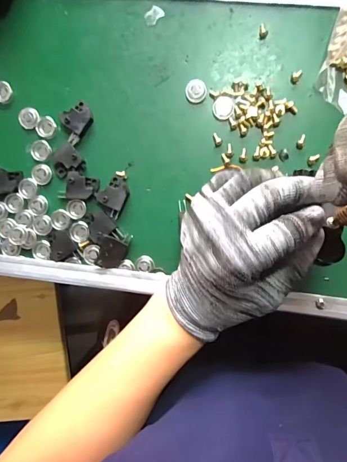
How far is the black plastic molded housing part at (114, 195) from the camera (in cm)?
32.1
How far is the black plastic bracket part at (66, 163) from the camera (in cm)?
32.3
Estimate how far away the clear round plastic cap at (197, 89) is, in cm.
31.7
